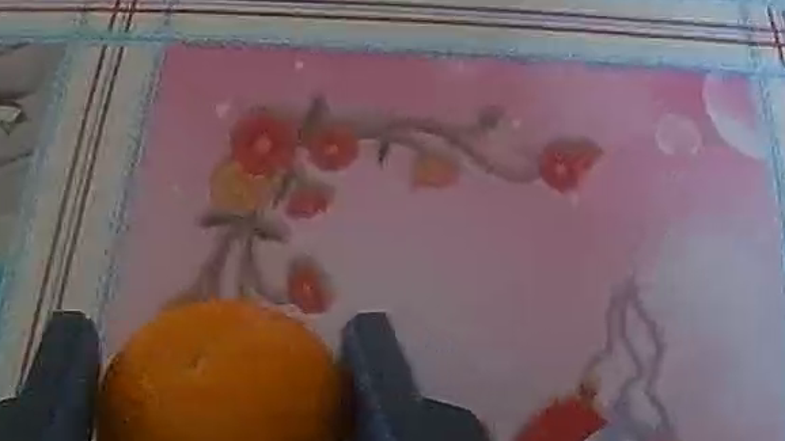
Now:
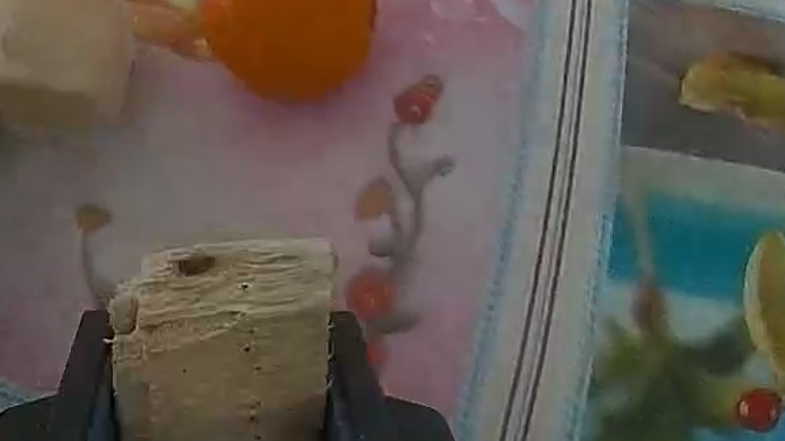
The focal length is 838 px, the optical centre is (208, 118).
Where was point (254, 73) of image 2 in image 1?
out of view
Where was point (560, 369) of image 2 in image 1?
out of view
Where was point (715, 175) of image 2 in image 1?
out of view
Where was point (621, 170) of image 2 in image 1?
out of view
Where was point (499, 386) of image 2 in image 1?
out of view
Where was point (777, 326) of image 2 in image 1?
out of view
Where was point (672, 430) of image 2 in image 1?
out of view
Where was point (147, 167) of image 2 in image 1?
out of view
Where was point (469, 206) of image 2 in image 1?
out of view
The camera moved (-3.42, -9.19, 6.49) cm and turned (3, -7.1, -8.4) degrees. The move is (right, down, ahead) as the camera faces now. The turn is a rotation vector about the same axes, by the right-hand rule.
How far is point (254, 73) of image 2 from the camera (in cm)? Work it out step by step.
Same point in image 1: out of view, so can't triangulate
Estimated depth ~ 16.8 cm
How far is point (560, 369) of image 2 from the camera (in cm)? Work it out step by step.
Same point in image 1: out of view, so can't triangulate
Estimated depth ~ 13.2 cm
